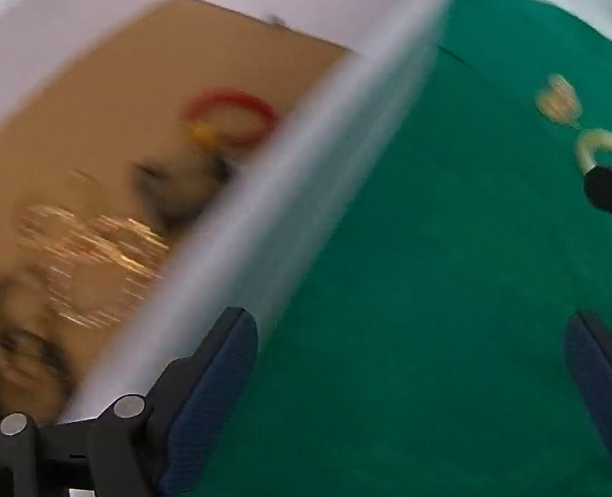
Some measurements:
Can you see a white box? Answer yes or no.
yes

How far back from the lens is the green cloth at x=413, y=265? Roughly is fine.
About 27 centimetres from the camera.

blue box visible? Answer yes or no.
no

